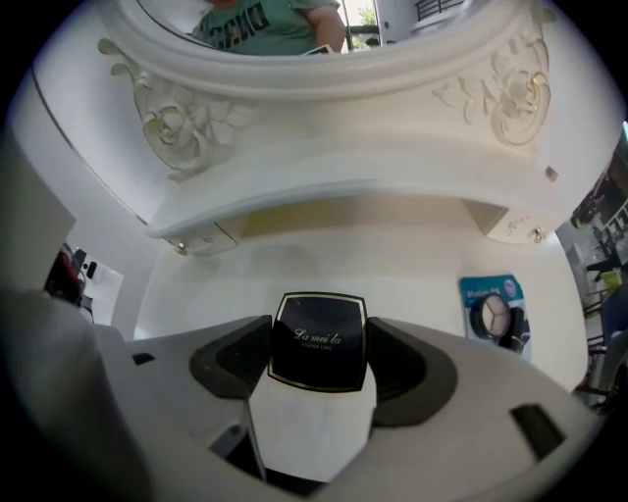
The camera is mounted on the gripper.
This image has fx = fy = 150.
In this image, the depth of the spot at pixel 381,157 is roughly 0.133 m.
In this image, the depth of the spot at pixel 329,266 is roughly 0.185 m.
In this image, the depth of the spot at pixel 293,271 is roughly 0.193 m.
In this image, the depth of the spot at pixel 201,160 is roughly 0.194 m.
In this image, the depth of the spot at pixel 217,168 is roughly 0.210 m.
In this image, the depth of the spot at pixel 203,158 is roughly 0.192 m.
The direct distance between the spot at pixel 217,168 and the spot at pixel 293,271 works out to 0.221 m.
